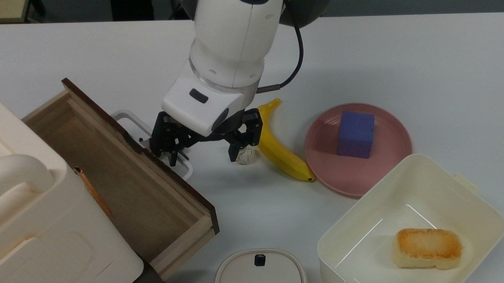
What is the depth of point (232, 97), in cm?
59.9
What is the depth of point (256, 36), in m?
0.53
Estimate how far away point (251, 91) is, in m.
0.62
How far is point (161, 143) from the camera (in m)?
0.71
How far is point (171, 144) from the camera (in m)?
0.73
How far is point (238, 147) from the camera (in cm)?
77.3
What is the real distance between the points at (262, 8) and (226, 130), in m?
0.21
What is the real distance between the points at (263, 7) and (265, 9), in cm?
0.3
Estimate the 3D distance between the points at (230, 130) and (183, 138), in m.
0.08
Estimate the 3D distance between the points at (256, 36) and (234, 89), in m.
0.08
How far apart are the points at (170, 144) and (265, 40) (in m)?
0.25
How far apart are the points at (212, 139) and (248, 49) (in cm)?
21.6
